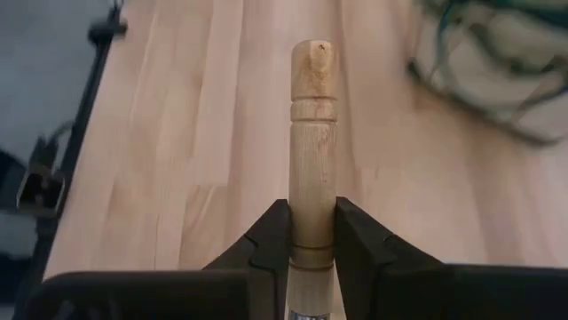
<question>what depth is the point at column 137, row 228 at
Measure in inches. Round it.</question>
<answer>12</answer>
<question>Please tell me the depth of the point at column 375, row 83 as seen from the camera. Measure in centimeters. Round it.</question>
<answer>34</answer>
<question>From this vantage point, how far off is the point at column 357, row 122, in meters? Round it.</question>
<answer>0.33</answer>
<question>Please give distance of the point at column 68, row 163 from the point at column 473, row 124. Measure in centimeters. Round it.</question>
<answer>47</answer>
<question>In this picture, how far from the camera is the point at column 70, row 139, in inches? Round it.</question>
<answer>14</answer>
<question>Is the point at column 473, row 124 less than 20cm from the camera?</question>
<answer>no</answer>
